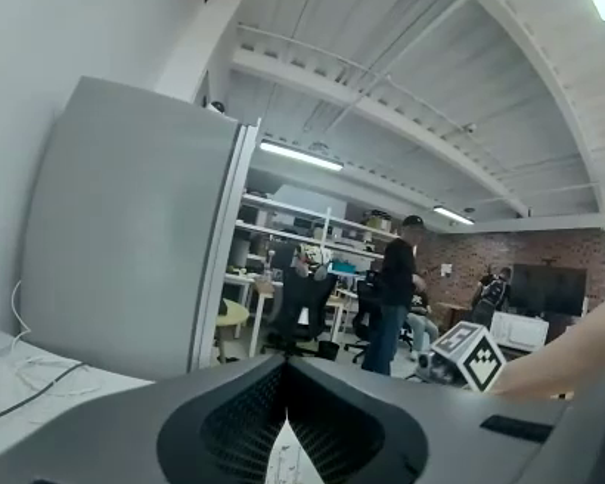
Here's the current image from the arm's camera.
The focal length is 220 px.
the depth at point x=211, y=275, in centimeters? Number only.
55.7
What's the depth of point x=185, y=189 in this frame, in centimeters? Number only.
52.5
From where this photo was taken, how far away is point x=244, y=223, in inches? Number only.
131.0
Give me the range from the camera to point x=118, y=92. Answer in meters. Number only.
0.421
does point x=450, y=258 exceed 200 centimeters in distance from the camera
yes
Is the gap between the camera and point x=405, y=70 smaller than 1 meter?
no
